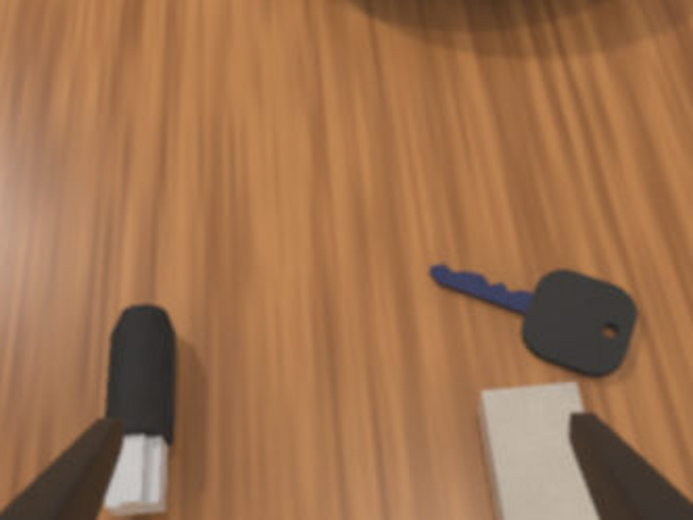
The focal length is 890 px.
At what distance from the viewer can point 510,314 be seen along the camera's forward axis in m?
0.222

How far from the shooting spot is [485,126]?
0.829 ft

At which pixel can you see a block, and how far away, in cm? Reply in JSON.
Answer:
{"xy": [539, 481], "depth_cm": 18.8}

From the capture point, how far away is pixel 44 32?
282 millimetres

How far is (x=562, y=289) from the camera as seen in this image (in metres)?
0.221

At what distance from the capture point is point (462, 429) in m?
0.207

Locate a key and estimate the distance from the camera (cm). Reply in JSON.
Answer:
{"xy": [560, 316], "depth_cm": 21.7}

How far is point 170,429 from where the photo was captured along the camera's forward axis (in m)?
0.201

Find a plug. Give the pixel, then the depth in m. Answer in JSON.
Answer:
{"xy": [142, 408], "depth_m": 0.198}

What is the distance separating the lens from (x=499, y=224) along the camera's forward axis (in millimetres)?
235
